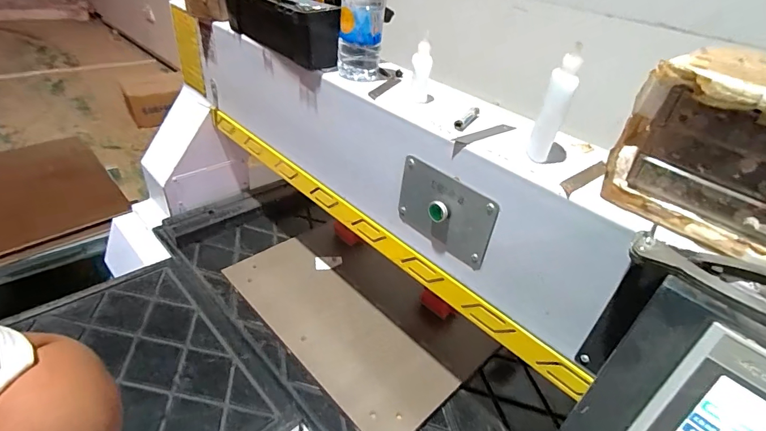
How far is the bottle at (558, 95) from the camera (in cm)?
45.0
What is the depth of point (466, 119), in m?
0.540
